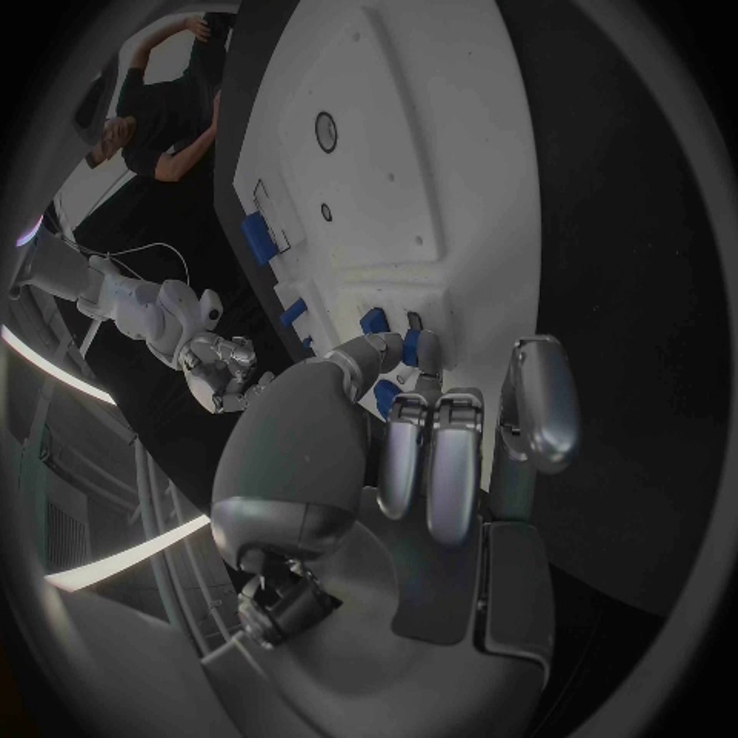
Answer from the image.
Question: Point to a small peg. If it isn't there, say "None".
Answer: x=374, y=319

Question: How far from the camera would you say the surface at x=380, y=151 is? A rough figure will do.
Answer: That's 79mm.

